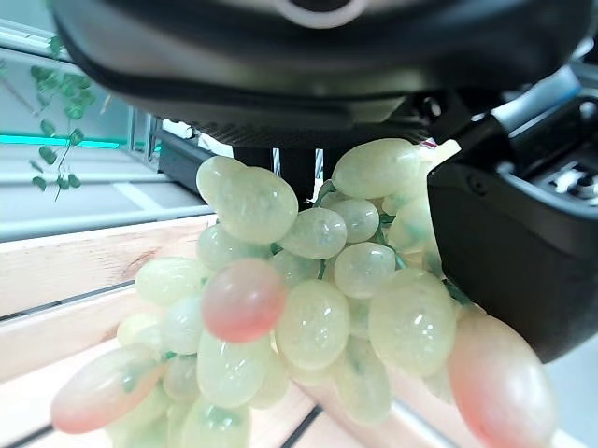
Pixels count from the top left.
whether the spot at column 496, row 378 is farther from the viewer than the spot at column 406, row 261
True or false?
=> False
The spot at column 13, row 380 is how far from the camera? Reply in plain English.
=> The depth is 236 mm.
What is the depth value of the spot at column 506, row 42? Reply in plain English.
=> Estimated at 43 mm.
Looking at this photo, what's the depth of the spot at column 476, row 245? Reply in plain English.
=> I'd estimate 65 mm.
What depth would a depth sensor at the camera report for the spot at column 249, row 301? Reply in plain English.
=> I'd say 72 mm.
Estimate how far from the lens the spot at column 466, row 366 is. Reply in plain English.
=> Approximately 67 mm.
